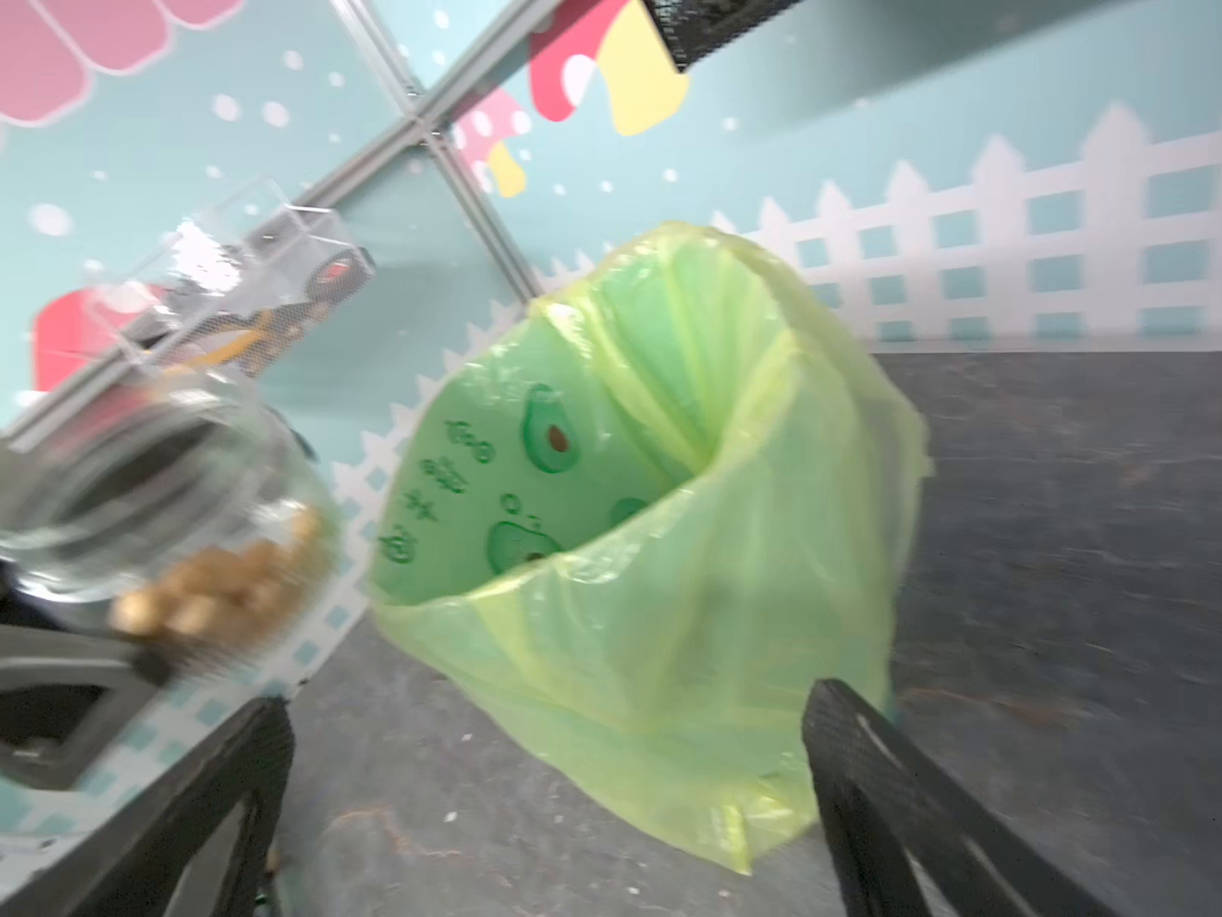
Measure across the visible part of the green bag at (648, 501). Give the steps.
Real size ≈ 28.2 cm
Opposite edges: (465, 366), (888, 678)
Size in the image = √((888 − 465)² + (678 − 366)²) = 526 px
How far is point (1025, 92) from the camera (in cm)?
36.1
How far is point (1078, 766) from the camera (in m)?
0.257
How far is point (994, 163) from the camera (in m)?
0.396
